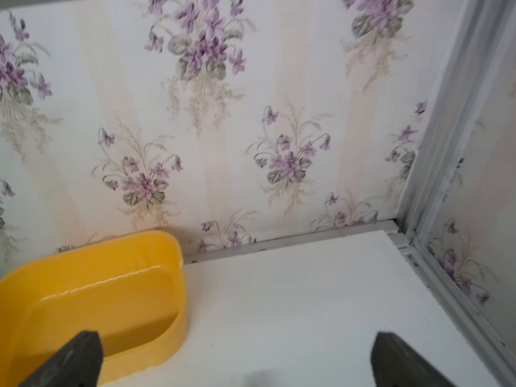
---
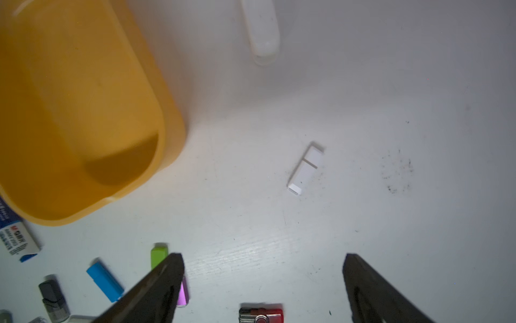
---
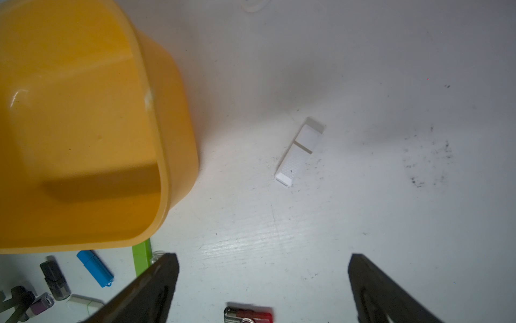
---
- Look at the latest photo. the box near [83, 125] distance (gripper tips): 22.9 centimeters
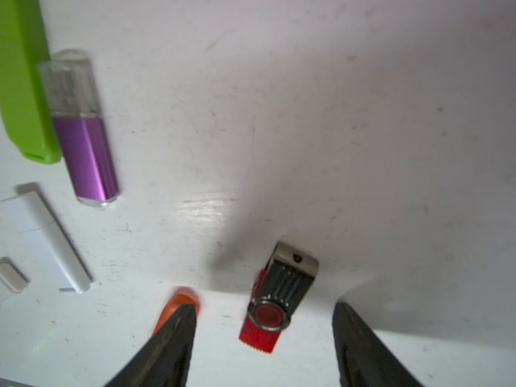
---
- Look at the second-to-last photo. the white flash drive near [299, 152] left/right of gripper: Right
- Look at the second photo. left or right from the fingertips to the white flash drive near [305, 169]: Right
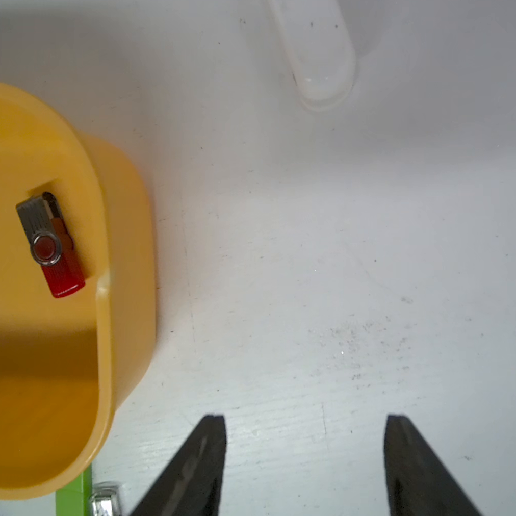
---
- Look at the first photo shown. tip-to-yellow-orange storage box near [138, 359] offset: 10.1 centimeters to the left; 21.6 centimeters down; 14.1 centimeters forward
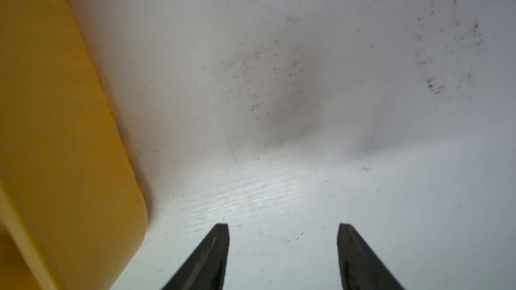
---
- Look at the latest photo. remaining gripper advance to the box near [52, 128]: 1.1 centimeters
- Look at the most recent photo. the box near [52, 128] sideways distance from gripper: 9.5 centimeters to the left
